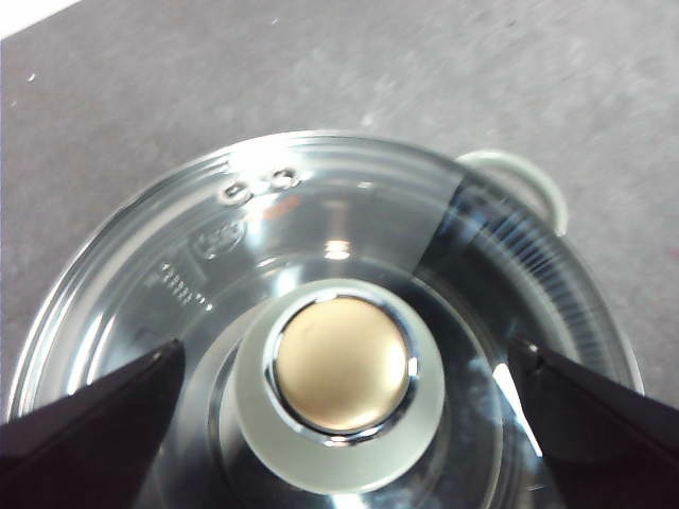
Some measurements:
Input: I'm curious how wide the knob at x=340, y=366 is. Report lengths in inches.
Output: About 1.5 inches.
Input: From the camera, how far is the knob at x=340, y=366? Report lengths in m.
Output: About 0.139 meters.
